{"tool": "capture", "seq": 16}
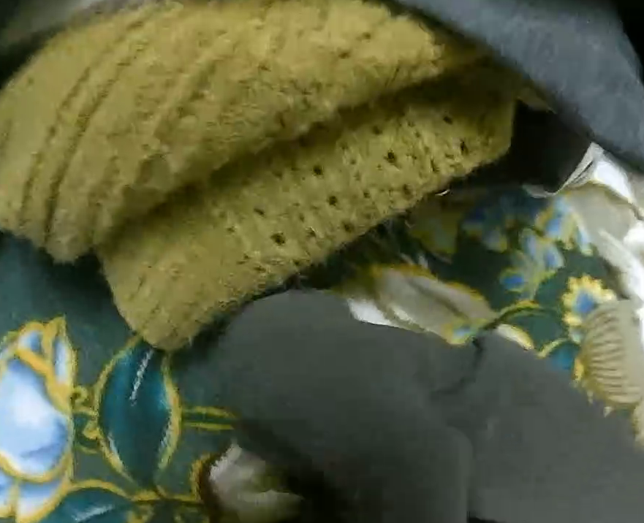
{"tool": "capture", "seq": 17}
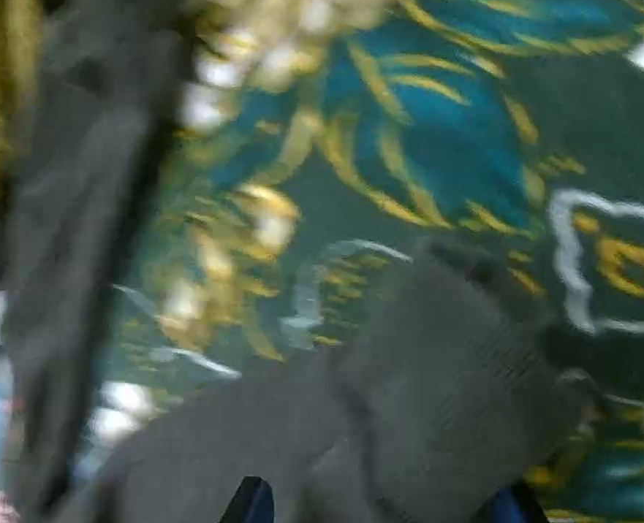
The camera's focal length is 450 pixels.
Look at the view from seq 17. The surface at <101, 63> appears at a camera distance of 20.6 cm.
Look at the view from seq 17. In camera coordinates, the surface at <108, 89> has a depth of 22.2 cm.
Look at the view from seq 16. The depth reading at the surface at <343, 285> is 18.6 cm.
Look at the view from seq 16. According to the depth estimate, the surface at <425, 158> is 12.2 cm from the camera.
